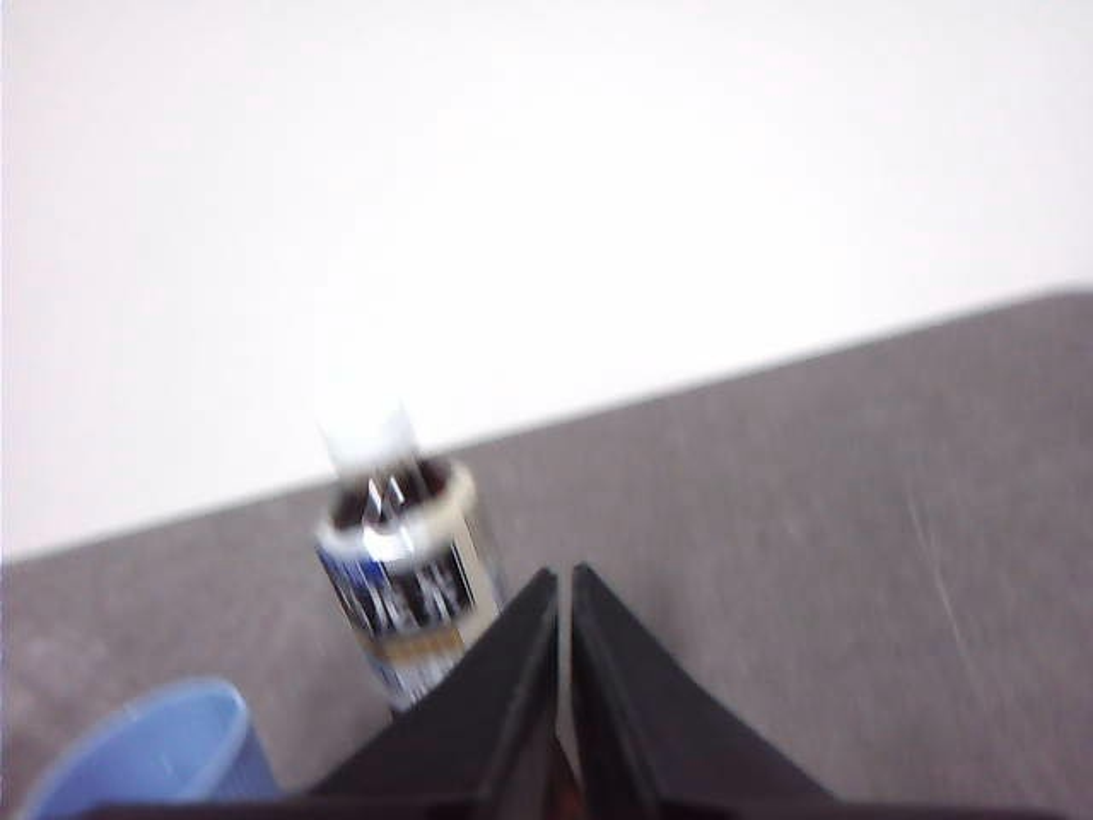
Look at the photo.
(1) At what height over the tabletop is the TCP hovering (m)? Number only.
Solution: 0.217
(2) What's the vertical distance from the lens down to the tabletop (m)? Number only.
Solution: 0.288
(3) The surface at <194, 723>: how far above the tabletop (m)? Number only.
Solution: 0.093
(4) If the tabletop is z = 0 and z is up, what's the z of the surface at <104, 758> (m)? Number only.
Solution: 0.096
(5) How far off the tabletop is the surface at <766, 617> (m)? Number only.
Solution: 0.000
